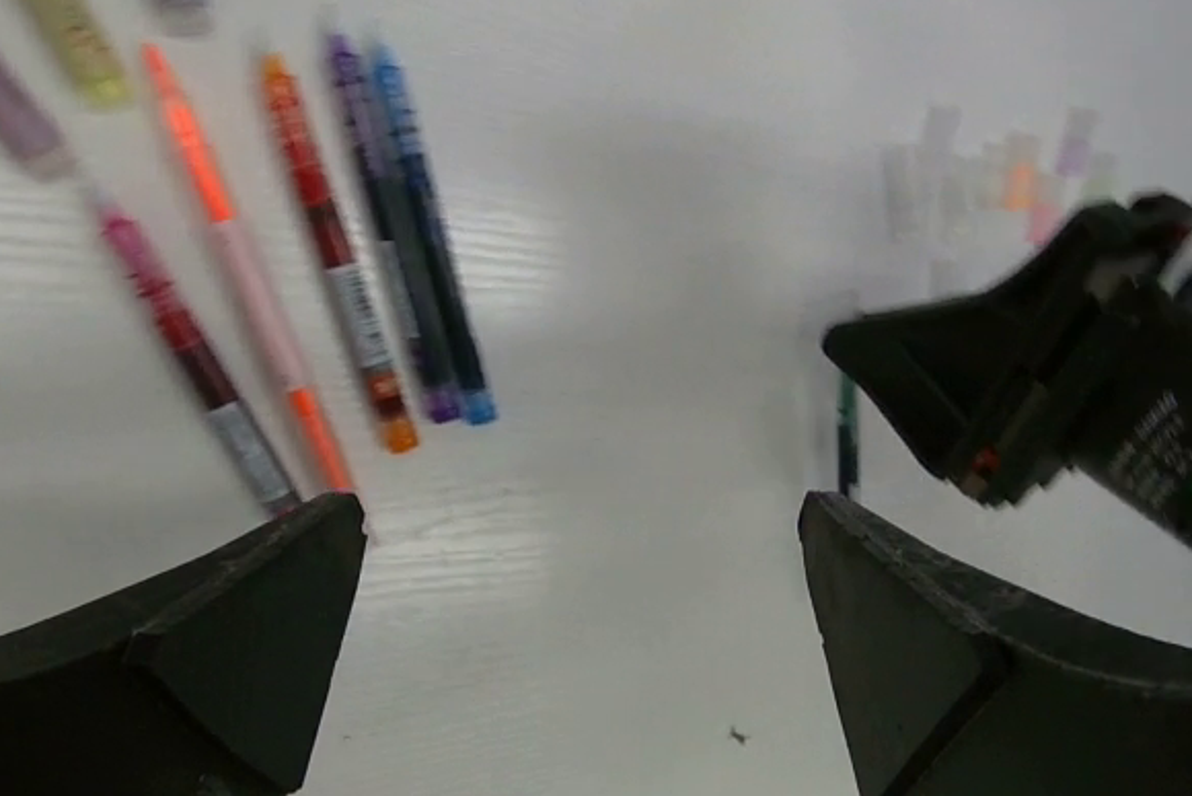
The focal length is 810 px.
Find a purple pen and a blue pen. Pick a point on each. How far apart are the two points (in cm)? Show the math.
Purple pen: pixel (27, 132), depth ≈ 18.2 cm
Blue pen: pixel (389, 81), depth ≈ 23.1 cm
Difference across the image ≈ 7.7 cm
Depth difference = 23.1 − 18.2 = 4.9 cm
Distance = √(difference across the image² + depth difference²) = √(7.7² + 4.9²) = 9.1 cm
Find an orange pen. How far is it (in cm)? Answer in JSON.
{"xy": [239, 251], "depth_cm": 21.4}
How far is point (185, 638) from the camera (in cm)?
8.8
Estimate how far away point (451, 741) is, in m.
0.270
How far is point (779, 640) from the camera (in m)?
0.360
